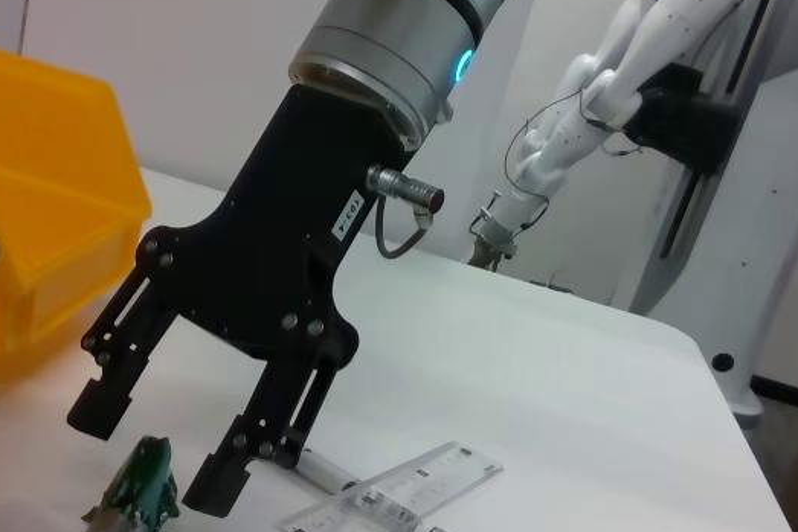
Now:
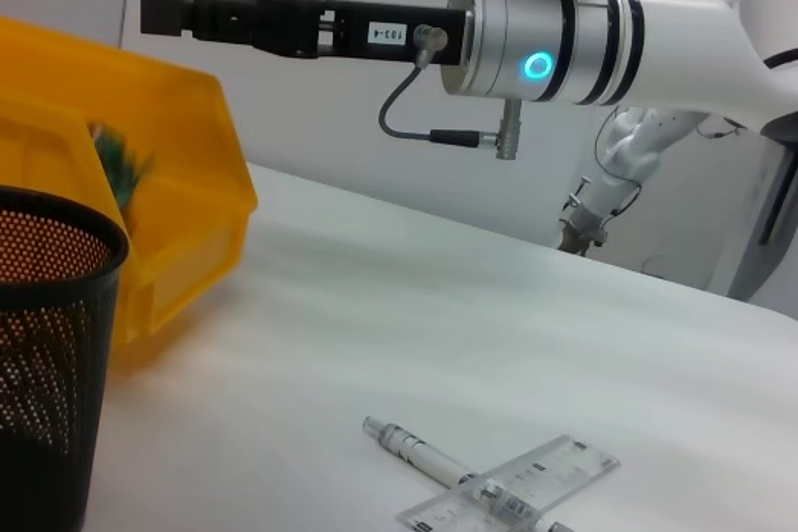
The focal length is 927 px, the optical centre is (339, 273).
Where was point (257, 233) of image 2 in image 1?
hidden
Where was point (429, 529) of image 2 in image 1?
out of view
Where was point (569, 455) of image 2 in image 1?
[454, 461]
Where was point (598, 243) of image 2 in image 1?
[508, 256]
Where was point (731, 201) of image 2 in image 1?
[635, 217]
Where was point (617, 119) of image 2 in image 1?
[527, 136]
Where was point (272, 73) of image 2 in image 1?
[177, 82]
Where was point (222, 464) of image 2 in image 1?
[102, 474]
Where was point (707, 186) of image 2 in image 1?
[612, 202]
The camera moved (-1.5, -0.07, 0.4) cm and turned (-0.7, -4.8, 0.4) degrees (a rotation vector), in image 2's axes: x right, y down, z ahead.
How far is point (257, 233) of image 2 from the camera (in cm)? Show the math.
Same point in image 1: hidden, so can't triangulate
Depth: about 63.4 cm
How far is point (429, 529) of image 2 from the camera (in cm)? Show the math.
Same point in image 1: out of view, so can't triangulate
Depth: about 32.9 cm
